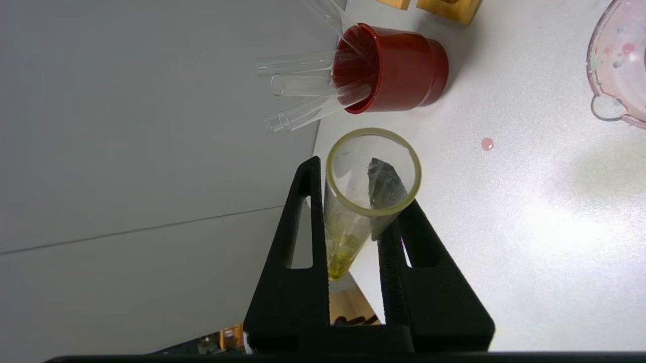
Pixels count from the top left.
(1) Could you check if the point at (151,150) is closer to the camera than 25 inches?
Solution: Yes.
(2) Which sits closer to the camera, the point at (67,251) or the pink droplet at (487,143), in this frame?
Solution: Pretty sure it's the pink droplet at (487,143).
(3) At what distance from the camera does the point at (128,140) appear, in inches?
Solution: It's about 17.6 inches away.
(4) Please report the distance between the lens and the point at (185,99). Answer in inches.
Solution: Looks like 17.6 inches.
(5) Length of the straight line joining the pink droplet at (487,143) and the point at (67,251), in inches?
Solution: Close to 24.1 inches.
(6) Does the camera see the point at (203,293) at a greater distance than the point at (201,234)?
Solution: Yes.
